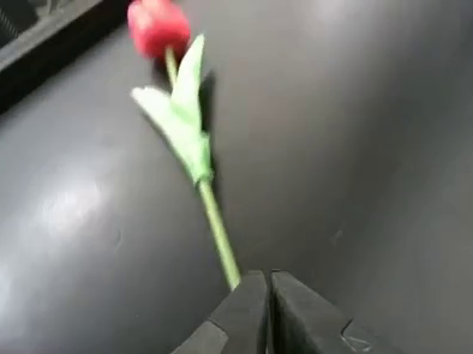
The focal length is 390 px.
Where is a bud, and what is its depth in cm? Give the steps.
Location: (159, 23)
Opposite edges: (129, 32), (190, 32)
Size in the image = 190 - 129 = 61 px
Physical size ≈ 3.9 cm
Depth = focal length × physical size / size in the image = 390 × 3.9 / 61 = 24.9 cm
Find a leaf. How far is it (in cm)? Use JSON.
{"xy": [184, 114], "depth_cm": 20.5}
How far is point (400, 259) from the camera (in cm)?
14.7
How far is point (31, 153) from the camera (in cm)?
22.9
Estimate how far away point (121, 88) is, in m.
0.247
